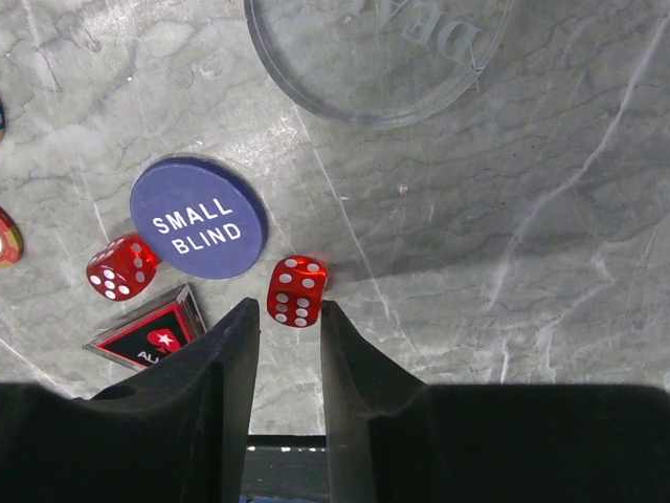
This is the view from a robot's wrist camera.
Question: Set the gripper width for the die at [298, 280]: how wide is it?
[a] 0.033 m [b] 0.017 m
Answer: b

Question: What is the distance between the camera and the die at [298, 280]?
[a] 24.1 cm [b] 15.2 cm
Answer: b

